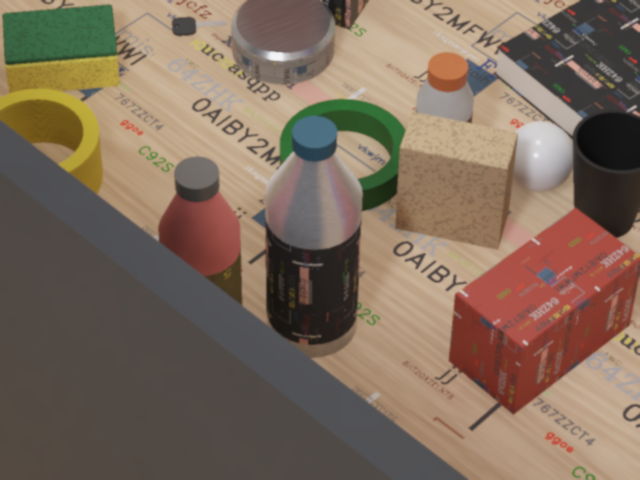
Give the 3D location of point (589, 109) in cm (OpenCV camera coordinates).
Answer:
(21.2, -10.3, 161.1)

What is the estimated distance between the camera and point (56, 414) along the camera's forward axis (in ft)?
3.19

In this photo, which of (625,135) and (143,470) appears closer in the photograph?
(143,470)

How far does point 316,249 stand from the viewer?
4.567ft

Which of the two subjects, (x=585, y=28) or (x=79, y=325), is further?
(x=585, y=28)

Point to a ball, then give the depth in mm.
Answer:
(542, 157), 1552 mm

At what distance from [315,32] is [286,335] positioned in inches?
12.00

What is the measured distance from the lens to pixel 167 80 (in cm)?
167.1

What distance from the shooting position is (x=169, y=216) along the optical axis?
54.15 inches

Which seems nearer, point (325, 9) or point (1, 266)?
point (1, 266)

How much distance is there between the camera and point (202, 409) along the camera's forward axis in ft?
2.78

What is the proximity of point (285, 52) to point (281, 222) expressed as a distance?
29.5cm

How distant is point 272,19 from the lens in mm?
1670

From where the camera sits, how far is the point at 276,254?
4.637 ft

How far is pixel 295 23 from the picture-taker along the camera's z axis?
1667 mm

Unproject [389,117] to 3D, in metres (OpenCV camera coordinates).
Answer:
(0.055, -0.096, 1.611)

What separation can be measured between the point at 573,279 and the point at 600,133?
0.16 meters

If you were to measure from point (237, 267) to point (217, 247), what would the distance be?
37 mm
